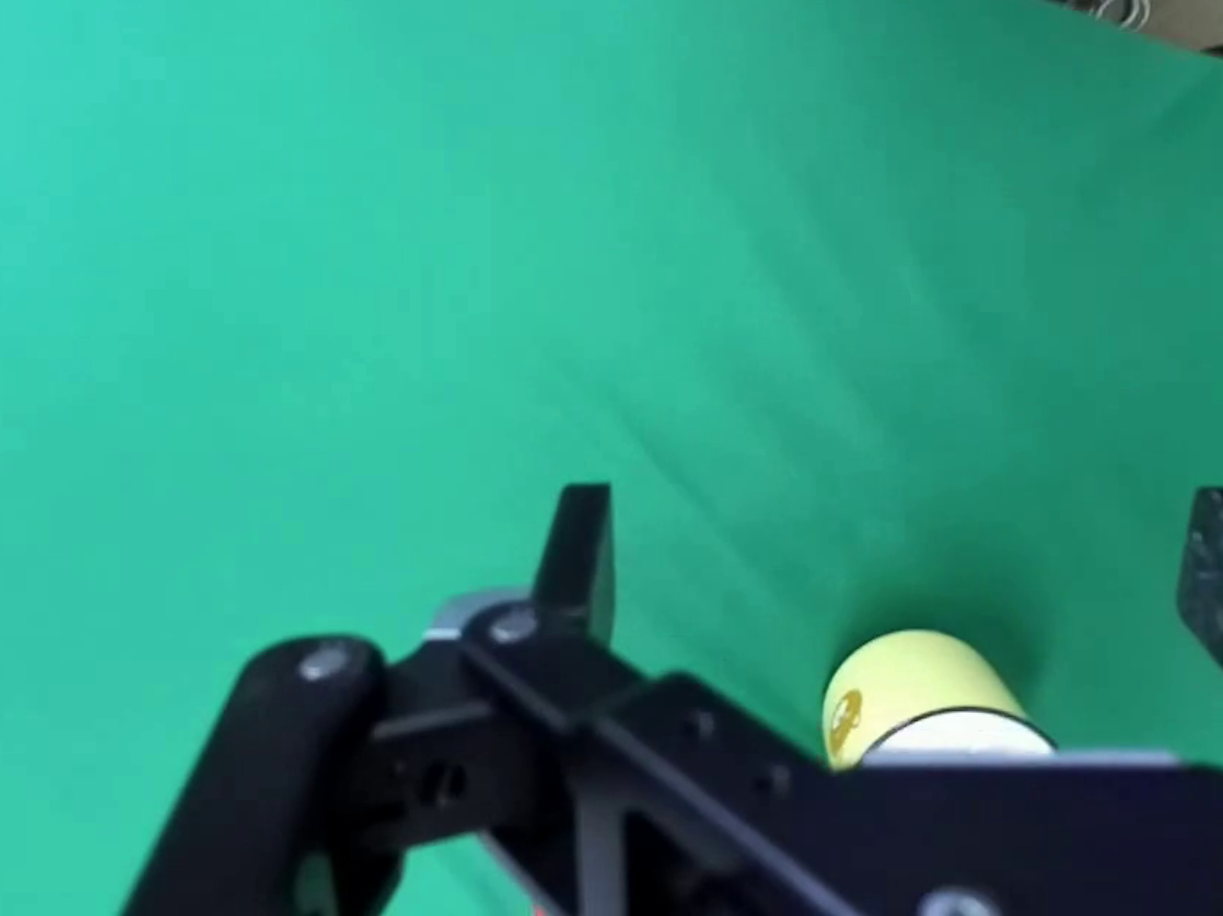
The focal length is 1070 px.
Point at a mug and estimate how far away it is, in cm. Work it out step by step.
Location: (918, 684)
Edge pixels: (823, 702), (1008, 689)
Apparent span = √((1008 − 823)² + (702 − 689)²) = 185 px
True span ≈ 8.3 cm
Distance = focal length × true span / apparent span = 1070 × 8.3 / 185 = 48.0 cm
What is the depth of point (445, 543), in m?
0.482
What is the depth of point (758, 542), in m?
0.488
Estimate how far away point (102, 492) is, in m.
0.471
